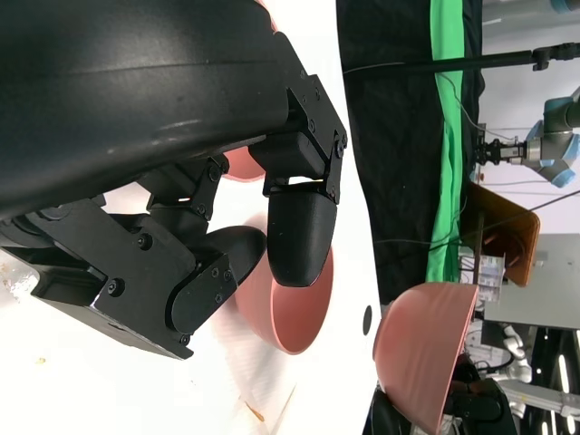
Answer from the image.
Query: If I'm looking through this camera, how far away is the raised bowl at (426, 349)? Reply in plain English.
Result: The raised bowl at (426, 349) is at a depth of 23.6 cm.
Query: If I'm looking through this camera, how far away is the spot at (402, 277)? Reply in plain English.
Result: The spot at (402, 277) is at a depth of 110.4 cm.
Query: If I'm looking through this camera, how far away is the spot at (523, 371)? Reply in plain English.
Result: The spot at (523, 371) is at a depth of 274.5 cm.
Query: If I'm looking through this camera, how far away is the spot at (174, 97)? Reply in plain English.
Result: The spot at (174, 97) is at a depth of 6.1 cm.
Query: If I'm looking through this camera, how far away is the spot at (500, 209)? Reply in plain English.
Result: The spot at (500, 209) is at a depth of 113.7 cm.
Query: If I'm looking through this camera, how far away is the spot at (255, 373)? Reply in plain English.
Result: The spot at (255, 373) is at a depth of 34.7 cm.
